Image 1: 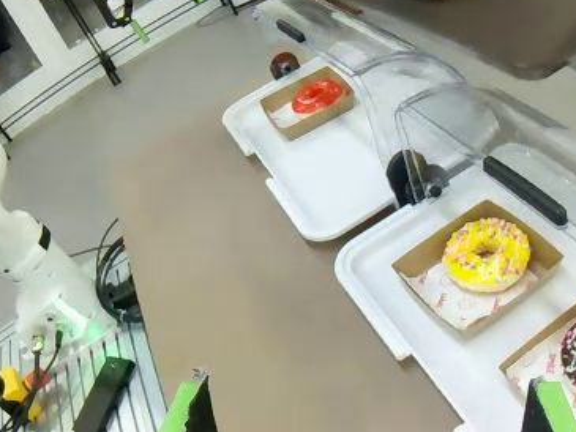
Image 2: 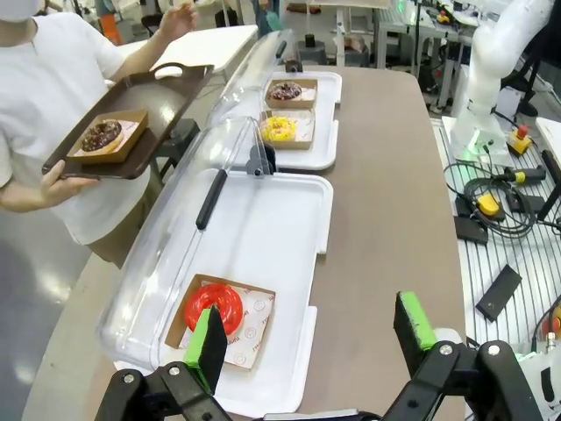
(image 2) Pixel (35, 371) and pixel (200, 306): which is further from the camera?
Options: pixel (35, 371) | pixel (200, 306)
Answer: pixel (35, 371)
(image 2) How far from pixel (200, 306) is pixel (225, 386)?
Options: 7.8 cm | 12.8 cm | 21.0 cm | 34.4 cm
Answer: 12.8 cm
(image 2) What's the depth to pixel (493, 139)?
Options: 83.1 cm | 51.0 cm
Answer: 83.1 cm
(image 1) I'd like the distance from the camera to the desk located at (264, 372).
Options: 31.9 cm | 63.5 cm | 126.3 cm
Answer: 63.5 cm
